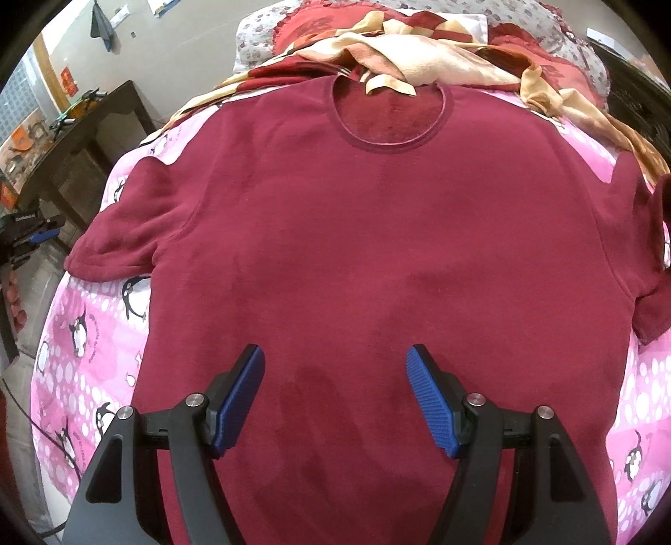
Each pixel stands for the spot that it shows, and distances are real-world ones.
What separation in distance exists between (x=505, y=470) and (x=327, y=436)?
103 mm

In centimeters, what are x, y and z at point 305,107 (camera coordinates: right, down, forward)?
(-2.7, -15.2, 18.8)

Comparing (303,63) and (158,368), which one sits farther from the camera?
(303,63)

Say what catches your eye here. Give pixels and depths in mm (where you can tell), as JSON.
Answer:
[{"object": "pink penguin-print blanket", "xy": [84, 335]}, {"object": "dark red T-shirt", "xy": [377, 234], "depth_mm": 147}]

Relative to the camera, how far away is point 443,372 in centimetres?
8.9

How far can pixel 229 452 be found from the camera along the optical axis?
0.385 feet

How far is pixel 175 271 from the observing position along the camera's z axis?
0.168 m

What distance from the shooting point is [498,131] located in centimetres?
14.4

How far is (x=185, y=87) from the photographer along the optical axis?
939 mm

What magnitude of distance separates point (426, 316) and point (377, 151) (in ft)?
0.385

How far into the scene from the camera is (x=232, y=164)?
194mm

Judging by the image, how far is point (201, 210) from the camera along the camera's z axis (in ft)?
0.615

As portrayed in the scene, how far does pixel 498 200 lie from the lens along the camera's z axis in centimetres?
13.0

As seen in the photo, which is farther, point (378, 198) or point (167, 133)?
point (167, 133)

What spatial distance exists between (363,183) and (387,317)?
88 mm

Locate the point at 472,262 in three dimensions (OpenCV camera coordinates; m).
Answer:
(0.073, -0.010, 0.125)

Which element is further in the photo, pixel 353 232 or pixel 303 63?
pixel 303 63

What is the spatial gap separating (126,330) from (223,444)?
0.194m
